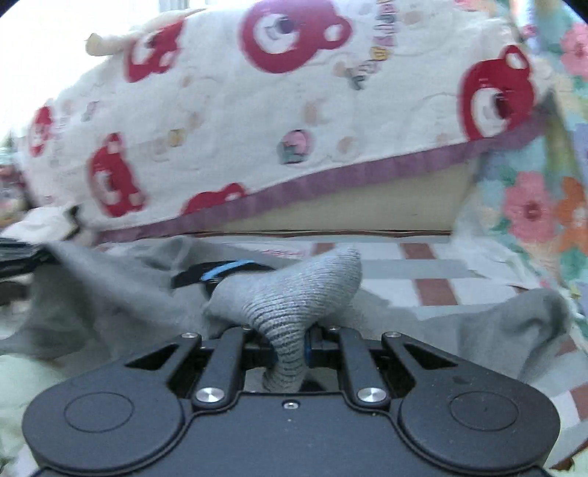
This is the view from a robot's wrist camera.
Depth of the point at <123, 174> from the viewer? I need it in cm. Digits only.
62.4

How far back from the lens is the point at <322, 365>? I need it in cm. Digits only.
9.2

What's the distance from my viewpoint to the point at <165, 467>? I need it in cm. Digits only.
3.4

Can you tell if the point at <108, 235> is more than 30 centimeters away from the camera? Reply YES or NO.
YES

